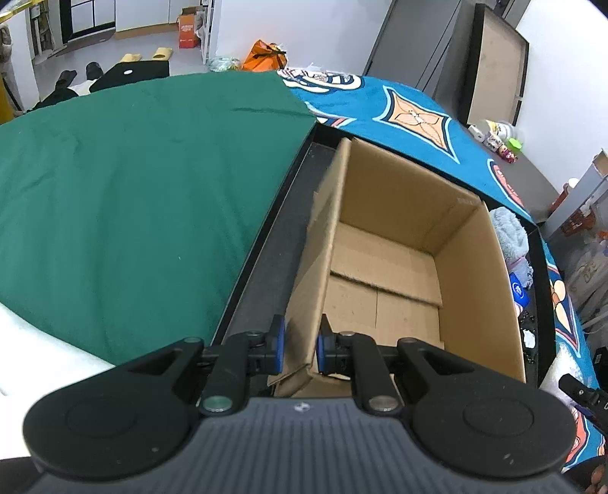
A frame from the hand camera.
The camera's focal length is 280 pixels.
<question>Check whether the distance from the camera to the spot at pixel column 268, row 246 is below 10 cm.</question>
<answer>no</answer>
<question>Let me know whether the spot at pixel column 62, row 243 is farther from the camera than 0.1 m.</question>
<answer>yes</answer>
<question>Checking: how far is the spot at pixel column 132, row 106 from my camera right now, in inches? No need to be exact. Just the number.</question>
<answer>14</answer>
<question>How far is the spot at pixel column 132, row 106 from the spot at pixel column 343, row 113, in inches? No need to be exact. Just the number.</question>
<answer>14</answer>
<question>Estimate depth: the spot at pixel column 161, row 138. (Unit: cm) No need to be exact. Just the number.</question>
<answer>32</answer>
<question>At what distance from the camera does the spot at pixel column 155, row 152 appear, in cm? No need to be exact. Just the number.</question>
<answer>30</answer>
